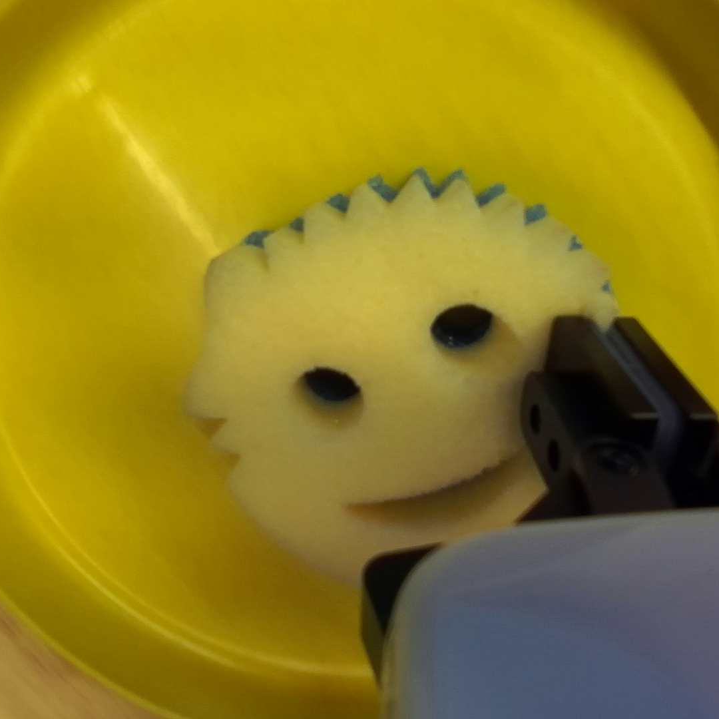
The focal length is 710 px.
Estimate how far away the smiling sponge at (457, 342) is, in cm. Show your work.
Physical size ~ 9.5 cm
Edges: (224, 449), (607, 274)
Apparent size = sqrt((607 - 224)**2 + (449 - 274)**2) = 421 px
Depth = focal length * physical size / apparent size = 710 * 9.5 / 421 = 16.0 cm
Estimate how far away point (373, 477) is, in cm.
17.3
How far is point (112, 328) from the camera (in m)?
0.213
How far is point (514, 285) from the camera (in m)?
0.148
